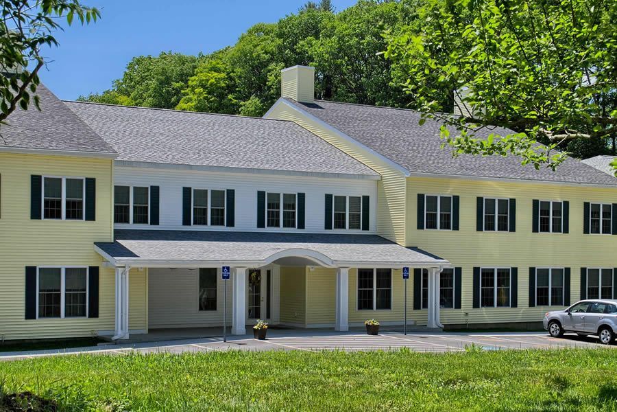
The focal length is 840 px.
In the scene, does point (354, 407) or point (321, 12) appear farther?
point (321, 12)

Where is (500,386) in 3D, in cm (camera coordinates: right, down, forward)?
(364, 341, 1589)

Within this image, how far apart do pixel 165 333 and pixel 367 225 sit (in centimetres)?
990

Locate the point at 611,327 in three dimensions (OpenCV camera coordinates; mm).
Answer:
(10497, 4211, 29016)

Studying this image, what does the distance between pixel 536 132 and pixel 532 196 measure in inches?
694

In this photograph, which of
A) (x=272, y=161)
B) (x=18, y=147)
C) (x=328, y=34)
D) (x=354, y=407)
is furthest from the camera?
(x=328, y=34)

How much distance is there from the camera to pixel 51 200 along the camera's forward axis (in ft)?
87.2

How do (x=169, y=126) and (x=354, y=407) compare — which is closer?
(x=354, y=407)

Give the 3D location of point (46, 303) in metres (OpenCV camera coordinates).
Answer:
(-8.23, 3.07, 26.38)

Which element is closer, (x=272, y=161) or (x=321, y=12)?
(x=272, y=161)

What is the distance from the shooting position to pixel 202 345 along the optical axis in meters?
24.9

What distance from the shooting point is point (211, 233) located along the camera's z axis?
102ft

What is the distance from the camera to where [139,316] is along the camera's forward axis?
28375 millimetres

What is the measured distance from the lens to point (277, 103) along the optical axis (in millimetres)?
41594

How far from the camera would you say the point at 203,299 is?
31.5m

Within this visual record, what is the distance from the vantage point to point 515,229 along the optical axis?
1415 inches

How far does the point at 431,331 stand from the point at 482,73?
16.2 meters

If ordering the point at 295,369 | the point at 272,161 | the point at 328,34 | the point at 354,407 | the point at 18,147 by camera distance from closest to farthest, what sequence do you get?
the point at 354,407, the point at 295,369, the point at 18,147, the point at 272,161, the point at 328,34

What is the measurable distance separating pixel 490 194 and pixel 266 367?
19.9 meters

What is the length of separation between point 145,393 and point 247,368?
406cm

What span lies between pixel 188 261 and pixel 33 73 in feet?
56.7

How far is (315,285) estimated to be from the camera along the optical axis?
106 feet

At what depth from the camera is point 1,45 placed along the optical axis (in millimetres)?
11164
